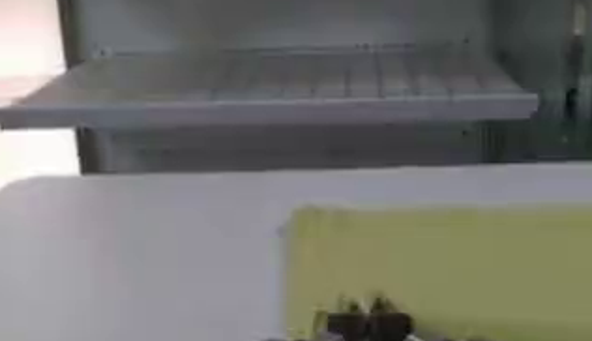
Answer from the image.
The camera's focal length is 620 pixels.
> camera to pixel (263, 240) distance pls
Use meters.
about 0.43 meters
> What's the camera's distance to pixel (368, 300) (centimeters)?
about 35 centimeters
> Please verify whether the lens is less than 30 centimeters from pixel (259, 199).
no
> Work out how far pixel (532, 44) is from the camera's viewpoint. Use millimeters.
about 984 millimeters
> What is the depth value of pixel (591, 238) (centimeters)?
about 40 centimeters
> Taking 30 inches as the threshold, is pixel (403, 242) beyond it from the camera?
no
